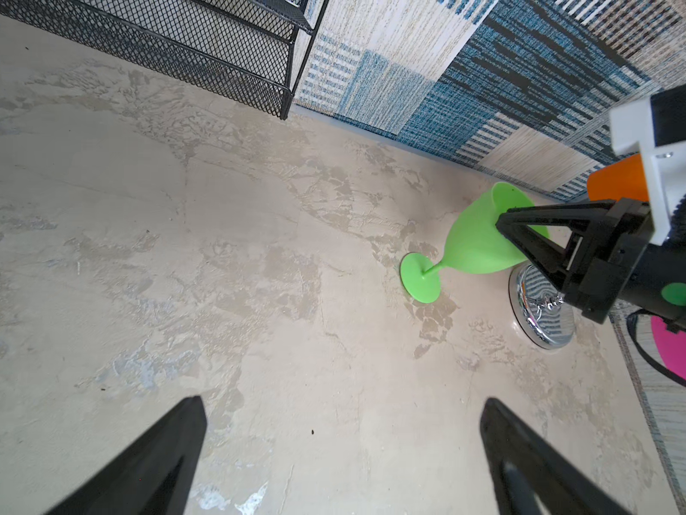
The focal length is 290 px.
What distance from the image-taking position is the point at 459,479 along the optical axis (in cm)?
36.0

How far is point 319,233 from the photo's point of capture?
0.39 meters

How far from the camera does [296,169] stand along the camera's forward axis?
410 millimetres

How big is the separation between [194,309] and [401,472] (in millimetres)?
285

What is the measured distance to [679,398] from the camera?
0.57 meters

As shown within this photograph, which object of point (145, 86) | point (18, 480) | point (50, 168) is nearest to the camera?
point (18, 480)

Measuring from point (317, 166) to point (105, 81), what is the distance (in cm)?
26.8

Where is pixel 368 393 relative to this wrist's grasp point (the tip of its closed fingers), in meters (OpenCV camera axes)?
(0.029, 0.103, 0.250)

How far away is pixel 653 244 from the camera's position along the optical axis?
0.644 feet

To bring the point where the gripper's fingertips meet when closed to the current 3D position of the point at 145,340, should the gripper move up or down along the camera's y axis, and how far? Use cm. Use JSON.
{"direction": "down", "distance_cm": 2.4}

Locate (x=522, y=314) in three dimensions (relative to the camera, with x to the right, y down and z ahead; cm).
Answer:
(30.9, 9.2, 50.0)

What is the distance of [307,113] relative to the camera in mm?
472

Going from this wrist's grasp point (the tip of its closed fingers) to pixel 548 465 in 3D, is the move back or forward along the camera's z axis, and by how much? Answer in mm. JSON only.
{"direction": "back", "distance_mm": 30}

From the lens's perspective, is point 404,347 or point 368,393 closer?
point 368,393

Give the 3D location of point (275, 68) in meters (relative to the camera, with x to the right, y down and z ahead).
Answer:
(-0.087, -0.230, 0.368)

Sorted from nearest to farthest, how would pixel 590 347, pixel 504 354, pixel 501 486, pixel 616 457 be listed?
pixel 501 486 < pixel 504 354 < pixel 616 457 < pixel 590 347

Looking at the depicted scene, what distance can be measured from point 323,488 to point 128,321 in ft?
0.80

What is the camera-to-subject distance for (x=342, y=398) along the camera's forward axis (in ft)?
1.09

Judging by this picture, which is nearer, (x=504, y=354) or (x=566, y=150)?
(x=504, y=354)

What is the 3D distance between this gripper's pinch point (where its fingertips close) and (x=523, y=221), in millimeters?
248

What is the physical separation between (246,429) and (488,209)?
314 millimetres

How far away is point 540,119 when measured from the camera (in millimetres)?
534

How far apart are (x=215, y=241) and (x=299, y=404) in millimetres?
192

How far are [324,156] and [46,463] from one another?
0.41 metres

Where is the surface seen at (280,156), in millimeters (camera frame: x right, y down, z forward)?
(-89, -135, 406)

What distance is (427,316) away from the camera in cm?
42.3

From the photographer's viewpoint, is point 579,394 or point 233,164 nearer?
point 233,164
